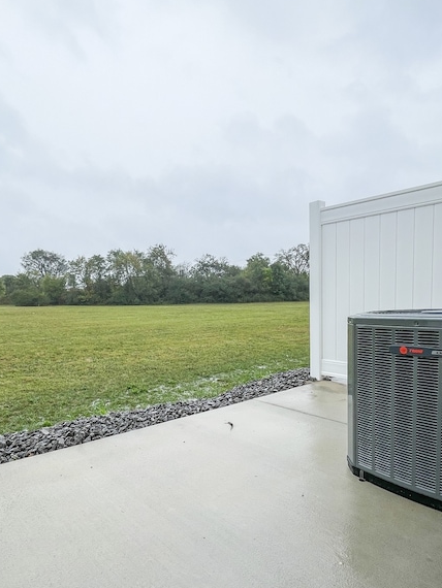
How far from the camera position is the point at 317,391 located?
156 inches

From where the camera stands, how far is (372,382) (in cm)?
195

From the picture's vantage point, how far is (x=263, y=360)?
6.31 meters

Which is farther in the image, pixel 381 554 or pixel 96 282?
pixel 96 282

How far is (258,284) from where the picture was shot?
1616cm

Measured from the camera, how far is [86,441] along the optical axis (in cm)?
262

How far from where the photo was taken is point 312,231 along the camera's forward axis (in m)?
4.39

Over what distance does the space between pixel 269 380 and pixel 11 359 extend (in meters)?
4.41

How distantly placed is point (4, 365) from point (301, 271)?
11621 millimetres

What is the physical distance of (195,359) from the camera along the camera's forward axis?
6436mm

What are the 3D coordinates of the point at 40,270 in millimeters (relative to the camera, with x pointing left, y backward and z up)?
(7447, -15915, 913)

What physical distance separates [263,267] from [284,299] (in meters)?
1.94

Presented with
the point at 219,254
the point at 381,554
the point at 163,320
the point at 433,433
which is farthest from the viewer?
the point at 219,254

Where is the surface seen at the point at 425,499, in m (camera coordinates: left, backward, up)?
(-0.95, -1.74, -0.95)

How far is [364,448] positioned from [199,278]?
51.6 ft

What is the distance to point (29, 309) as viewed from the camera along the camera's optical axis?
42.8 ft

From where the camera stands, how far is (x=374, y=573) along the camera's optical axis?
1.30m

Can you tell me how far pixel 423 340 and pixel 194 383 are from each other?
3.45 meters

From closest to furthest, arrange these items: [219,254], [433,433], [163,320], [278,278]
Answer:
[433,433] → [163,320] → [278,278] → [219,254]

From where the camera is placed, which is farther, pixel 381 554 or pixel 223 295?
pixel 223 295

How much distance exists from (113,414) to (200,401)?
859mm

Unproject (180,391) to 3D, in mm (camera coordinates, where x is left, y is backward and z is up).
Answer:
(474, -4384, -1140)

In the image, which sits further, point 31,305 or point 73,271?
point 73,271
